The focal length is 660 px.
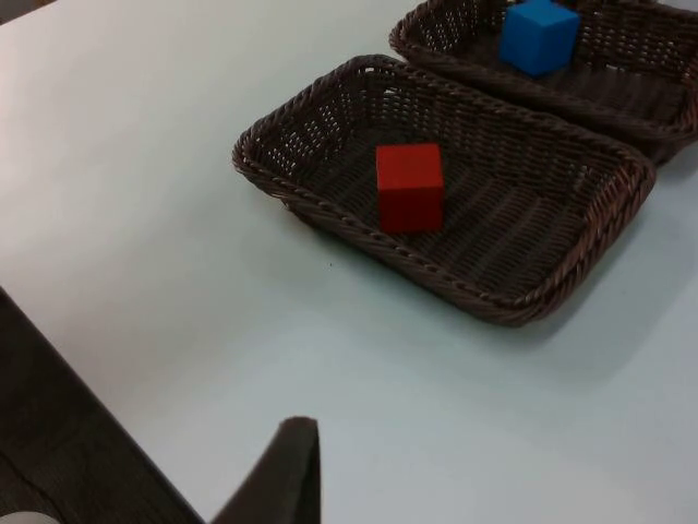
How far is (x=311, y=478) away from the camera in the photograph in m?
0.096

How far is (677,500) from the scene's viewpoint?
0.389 metres

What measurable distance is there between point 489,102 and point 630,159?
0.127 m

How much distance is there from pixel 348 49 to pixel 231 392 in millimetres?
448

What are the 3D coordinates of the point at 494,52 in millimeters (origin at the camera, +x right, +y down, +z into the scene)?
(150, -233, 684)

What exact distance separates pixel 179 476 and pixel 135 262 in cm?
20.0

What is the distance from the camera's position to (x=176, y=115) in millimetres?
685

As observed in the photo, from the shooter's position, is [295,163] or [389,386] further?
[295,163]

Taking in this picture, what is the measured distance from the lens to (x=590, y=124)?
0.534m

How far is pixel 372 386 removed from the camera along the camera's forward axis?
453 millimetres

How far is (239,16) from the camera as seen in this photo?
2.663ft

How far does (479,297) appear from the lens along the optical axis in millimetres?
423

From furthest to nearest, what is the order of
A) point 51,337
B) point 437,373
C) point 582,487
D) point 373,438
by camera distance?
point 51,337, point 437,373, point 373,438, point 582,487

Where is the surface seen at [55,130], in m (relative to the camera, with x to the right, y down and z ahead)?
(-0.297, -0.152, 0.680)

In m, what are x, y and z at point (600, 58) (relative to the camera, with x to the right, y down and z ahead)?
(0.250, -0.220, 0.663)

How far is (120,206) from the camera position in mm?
596

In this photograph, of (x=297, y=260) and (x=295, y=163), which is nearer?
(x=297, y=260)

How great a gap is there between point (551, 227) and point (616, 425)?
0.164 meters

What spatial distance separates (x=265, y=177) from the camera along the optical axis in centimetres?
51.5

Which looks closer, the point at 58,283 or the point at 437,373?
the point at 437,373

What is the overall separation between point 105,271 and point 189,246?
6.9cm

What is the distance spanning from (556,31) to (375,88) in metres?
0.176

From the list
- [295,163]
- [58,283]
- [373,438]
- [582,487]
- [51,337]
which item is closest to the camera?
[582,487]
